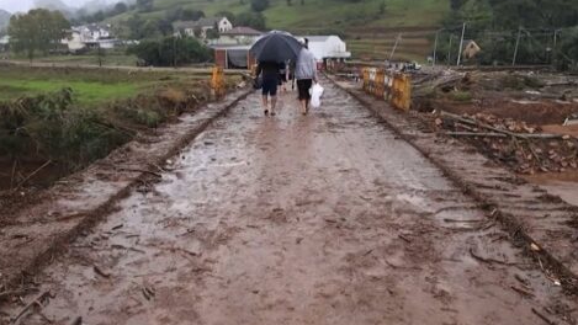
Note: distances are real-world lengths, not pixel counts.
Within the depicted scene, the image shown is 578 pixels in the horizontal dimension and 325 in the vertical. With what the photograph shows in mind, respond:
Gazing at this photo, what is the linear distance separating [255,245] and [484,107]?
14.5 meters

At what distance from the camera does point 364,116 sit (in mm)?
12524

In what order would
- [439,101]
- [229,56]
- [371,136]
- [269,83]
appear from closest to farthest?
1. [371,136]
2. [269,83]
3. [439,101]
4. [229,56]

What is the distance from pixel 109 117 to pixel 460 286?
38.5 feet

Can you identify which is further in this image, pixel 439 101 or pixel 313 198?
pixel 439 101

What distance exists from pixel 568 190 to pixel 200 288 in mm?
9225

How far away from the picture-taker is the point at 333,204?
563 cm

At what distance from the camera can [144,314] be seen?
11.2 feet

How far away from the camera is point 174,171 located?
7217mm

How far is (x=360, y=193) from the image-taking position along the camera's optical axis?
603cm

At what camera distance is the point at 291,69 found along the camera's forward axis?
18068 mm

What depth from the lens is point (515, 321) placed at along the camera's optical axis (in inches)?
130

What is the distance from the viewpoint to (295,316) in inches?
131

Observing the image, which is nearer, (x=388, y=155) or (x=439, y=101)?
(x=388, y=155)

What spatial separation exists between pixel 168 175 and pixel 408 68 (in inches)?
1209

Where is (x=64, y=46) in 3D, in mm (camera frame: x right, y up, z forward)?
(-31121, 16111, 76014)

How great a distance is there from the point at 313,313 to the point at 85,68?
1679 inches

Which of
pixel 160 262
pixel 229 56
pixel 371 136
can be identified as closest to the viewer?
pixel 160 262

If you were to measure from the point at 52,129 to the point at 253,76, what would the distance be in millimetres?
9986

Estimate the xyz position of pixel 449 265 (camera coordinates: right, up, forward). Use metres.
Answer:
(1.21, -0.78, 4.13)

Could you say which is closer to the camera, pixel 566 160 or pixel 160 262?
pixel 160 262

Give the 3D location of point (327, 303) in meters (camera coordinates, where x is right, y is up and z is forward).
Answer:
(0.25, -0.92, 3.51)

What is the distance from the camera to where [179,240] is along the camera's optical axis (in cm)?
468
